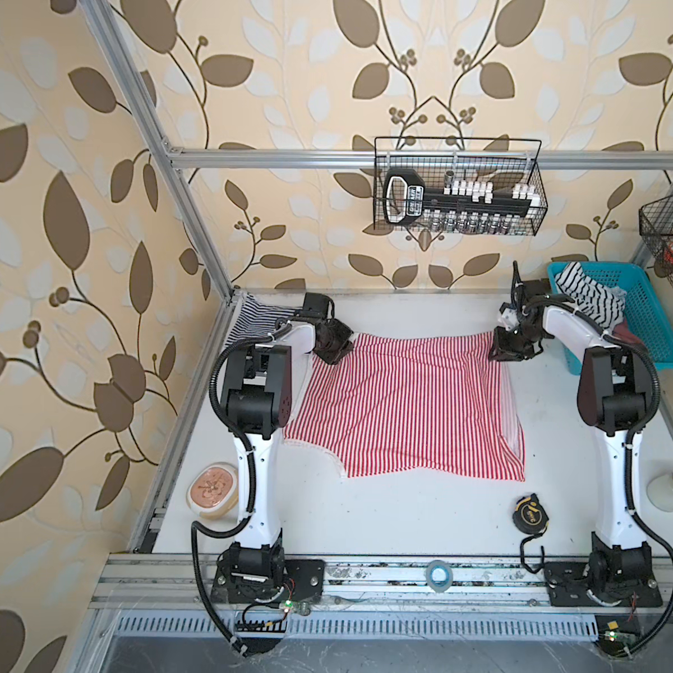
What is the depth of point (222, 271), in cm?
120.4
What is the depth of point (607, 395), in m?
0.635
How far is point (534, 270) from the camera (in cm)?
120.2
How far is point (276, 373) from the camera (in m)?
0.621
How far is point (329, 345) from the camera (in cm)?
95.7
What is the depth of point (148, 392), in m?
0.897
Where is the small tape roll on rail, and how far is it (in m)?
(438, 569), 0.768 m
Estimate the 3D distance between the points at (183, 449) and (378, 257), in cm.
69.0
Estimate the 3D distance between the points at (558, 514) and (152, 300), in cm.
97.5
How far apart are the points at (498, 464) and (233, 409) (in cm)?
55.9
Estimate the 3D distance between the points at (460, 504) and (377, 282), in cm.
66.6
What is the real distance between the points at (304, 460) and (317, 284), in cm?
54.6
